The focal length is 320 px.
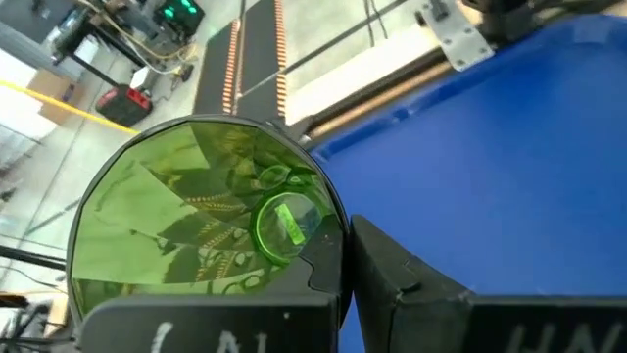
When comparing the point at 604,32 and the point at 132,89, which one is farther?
the point at 132,89

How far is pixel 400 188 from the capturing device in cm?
41.5

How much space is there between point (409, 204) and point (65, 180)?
5.00 metres

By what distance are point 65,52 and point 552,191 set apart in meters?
4.55

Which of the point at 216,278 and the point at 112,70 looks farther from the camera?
the point at 112,70

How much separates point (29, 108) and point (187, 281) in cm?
642.1

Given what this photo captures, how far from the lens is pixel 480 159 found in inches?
14.69

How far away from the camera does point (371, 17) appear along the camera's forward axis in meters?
2.09

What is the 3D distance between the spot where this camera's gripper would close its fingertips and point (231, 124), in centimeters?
5.8

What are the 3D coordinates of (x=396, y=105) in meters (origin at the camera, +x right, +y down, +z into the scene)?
(0.116, -0.107, 0.459)

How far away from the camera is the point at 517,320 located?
0.04m

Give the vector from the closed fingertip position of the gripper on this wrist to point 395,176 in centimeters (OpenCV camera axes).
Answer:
(9.7, -2.2, 31.9)

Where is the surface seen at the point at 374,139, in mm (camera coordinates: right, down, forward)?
(88, -60, 476)

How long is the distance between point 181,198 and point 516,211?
0.33 metres

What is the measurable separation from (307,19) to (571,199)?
2658 mm

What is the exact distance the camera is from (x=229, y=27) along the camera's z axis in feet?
11.46

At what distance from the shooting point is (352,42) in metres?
2.08

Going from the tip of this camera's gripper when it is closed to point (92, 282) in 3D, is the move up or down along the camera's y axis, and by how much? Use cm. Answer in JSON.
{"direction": "down", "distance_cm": 2.0}

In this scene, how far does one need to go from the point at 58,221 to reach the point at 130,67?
2097 millimetres

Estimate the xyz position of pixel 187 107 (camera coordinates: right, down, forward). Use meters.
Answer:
(-1.266, -0.710, 3.116)

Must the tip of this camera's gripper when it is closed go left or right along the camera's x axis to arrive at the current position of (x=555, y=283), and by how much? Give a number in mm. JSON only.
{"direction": "right", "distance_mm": 206}

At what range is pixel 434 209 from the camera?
374mm

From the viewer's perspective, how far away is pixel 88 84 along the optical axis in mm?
4602

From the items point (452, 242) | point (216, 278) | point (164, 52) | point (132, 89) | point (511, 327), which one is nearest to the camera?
point (511, 327)

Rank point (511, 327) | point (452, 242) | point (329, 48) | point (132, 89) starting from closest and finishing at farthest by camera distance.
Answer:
point (511, 327)
point (452, 242)
point (329, 48)
point (132, 89)

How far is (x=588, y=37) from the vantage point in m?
0.37

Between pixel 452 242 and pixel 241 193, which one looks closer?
pixel 241 193
